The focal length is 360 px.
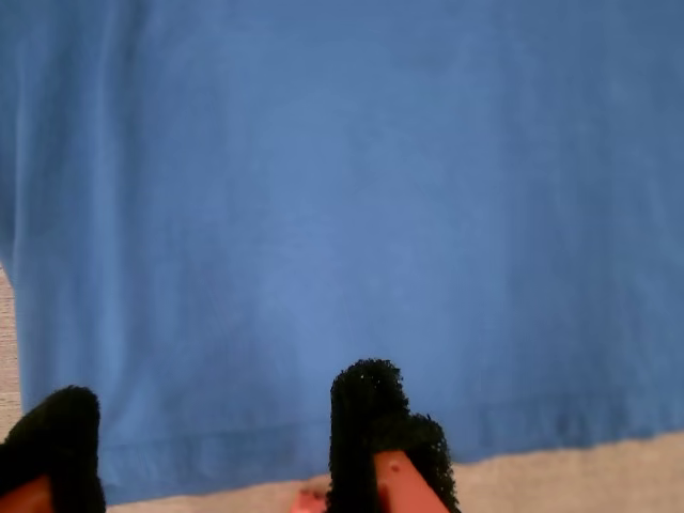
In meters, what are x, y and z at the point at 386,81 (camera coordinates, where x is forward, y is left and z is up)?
(0.181, -0.037, 0.086)

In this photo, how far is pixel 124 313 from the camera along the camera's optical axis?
0.212m

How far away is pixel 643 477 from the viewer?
21.5cm

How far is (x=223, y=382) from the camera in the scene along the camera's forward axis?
0.706 feet

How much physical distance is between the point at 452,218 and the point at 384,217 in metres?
0.036

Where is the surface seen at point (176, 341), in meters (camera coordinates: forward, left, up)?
(0.211, 0.079, -0.050)

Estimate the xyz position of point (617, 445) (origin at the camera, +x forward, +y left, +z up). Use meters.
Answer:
(0.211, -0.180, -0.112)

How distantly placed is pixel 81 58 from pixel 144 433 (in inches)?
8.39

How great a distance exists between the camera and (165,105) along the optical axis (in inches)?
7.35

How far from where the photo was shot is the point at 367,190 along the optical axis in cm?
19.1

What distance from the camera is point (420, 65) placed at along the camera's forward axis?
0.179 meters

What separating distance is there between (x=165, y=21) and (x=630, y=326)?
293 millimetres

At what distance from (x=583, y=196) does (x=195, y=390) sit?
0.239 m

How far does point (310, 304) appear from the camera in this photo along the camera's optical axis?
0.204 meters

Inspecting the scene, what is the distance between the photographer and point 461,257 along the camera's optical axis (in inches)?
7.70

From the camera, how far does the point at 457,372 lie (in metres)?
0.207

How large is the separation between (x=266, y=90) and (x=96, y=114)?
0.292ft

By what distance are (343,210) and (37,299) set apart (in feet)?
0.589
